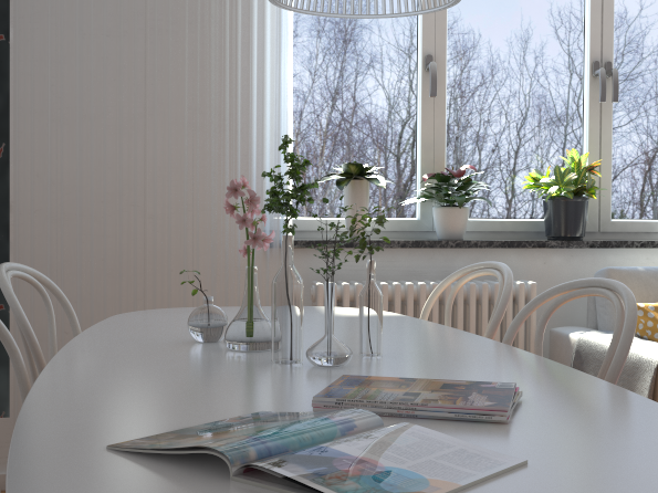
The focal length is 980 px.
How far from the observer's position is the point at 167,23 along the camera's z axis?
12.0 feet

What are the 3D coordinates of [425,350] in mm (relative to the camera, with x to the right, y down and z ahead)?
(192, 209, 1964)

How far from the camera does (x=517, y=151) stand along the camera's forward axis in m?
4.26

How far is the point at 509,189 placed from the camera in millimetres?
4261

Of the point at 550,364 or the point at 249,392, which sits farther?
the point at 550,364

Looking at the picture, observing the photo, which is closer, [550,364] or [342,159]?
[550,364]

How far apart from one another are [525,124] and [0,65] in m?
2.18

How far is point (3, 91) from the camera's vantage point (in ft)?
11.9

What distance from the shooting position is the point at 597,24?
14.0ft

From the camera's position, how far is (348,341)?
210 cm

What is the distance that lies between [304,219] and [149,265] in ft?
2.33

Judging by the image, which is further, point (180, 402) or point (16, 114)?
point (16, 114)

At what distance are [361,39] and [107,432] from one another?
10.2 feet

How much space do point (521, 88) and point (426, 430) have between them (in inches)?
130

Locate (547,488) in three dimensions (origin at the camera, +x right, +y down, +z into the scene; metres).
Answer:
(0.22, 0.25, 1.00)

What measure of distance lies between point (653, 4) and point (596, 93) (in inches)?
19.5

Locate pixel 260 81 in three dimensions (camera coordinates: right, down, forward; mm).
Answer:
(-260, -627, 3706)

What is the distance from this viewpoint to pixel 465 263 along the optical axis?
397cm

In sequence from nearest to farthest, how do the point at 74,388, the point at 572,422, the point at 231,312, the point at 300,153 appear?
the point at 572,422, the point at 74,388, the point at 231,312, the point at 300,153

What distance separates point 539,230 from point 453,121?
0.60m

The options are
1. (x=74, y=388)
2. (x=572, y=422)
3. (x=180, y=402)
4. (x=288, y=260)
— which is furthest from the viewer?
(x=288, y=260)

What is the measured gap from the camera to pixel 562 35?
14.0ft

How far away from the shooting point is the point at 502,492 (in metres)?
0.98
